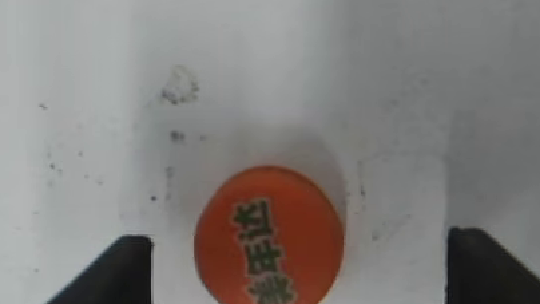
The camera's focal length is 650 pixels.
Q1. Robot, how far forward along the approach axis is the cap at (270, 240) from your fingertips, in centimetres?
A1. 0.5 cm

